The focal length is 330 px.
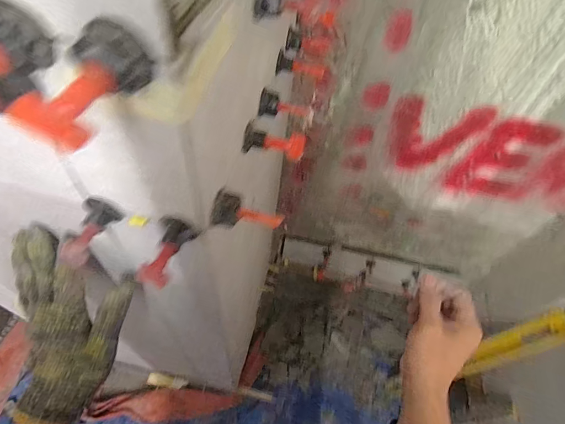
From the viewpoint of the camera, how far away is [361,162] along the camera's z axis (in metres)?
0.83

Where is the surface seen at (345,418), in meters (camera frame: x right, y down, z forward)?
(0.252, 0.822, 1.386)

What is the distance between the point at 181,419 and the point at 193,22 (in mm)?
1465

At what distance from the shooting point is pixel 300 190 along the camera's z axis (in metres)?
0.96

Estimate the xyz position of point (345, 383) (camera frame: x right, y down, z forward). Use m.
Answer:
(0.263, 0.719, 1.452)

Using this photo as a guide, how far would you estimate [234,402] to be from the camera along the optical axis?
133.9cm

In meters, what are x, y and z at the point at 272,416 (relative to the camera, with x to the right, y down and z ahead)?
(-0.039, 0.807, 1.364)

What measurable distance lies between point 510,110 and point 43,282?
0.80 metres

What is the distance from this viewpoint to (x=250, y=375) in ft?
4.60

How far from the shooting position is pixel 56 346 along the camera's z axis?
325mm

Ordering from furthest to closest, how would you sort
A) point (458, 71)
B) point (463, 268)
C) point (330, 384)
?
point (330, 384), point (463, 268), point (458, 71)

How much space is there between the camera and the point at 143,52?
14.3cm

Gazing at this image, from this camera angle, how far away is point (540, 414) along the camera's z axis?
878mm

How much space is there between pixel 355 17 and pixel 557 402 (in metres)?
0.97

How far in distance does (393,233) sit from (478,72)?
56.2cm

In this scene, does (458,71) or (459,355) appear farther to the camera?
(458,71)

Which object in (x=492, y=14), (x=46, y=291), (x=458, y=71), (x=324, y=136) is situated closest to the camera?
(x=46, y=291)

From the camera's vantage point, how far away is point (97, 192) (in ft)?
0.85

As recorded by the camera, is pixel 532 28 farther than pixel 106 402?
No

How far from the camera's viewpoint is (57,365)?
0.33 m

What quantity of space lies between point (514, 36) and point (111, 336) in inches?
28.53

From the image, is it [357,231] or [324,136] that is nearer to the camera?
[324,136]

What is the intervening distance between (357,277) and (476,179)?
60.8cm
